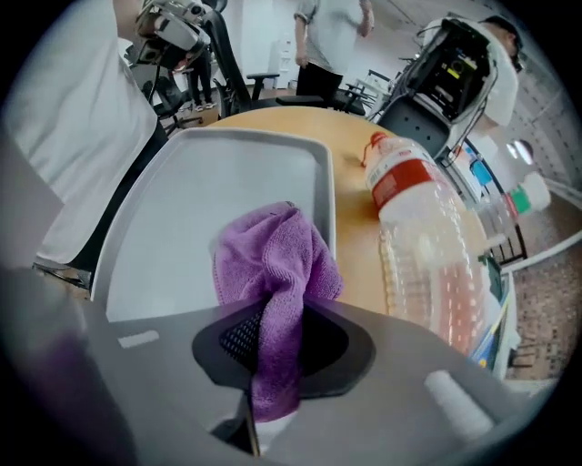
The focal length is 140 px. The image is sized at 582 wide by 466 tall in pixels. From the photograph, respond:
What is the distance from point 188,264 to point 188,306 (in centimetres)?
4.3

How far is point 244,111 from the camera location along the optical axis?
1.646 feet

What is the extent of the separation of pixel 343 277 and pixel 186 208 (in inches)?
8.10

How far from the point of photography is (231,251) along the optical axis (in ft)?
0.422

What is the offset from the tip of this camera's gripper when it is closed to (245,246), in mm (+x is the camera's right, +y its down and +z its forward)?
(-36, -37, 22)

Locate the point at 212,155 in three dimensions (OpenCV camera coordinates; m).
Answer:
(-0.120, -0.116, 0.180)

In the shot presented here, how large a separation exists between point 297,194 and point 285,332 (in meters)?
0.146

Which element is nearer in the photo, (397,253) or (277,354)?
(277,354)

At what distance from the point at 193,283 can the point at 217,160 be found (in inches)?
6.64

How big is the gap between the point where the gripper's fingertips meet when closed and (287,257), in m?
0.032

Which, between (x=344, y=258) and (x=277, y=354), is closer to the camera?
(x=277, y=354)

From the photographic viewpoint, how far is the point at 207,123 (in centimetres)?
141.2

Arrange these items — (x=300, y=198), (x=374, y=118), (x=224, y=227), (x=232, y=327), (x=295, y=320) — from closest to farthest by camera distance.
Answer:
(x=232, y=327) → (x=295, y=320) → (x=224, y=227) → (x=300, y=198) → (x=374, y=118)

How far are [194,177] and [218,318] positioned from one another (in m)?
0.184

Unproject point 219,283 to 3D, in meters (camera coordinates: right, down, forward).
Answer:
(-0.072, 0.055, 0.126)

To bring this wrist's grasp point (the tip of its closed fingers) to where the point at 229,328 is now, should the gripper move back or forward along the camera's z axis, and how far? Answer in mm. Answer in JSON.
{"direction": "back", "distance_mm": 51}

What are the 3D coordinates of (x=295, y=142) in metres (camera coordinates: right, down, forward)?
(0.008, -0.139, 0.197)

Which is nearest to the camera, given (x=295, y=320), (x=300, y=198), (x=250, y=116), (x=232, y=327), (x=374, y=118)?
(x=232, y=327)

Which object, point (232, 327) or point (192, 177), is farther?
point (192, 177)

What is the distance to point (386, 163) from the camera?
148mm

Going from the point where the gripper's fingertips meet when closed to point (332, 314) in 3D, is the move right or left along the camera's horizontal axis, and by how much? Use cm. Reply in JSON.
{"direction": "right", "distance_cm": 3.1}

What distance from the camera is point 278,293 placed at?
0.304 ft

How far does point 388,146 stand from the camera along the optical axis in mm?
151

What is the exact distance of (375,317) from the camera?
0.200 feet

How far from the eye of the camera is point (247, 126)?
246 millimetres

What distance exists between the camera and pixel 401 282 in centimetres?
13.8

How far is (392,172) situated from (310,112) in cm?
31.9
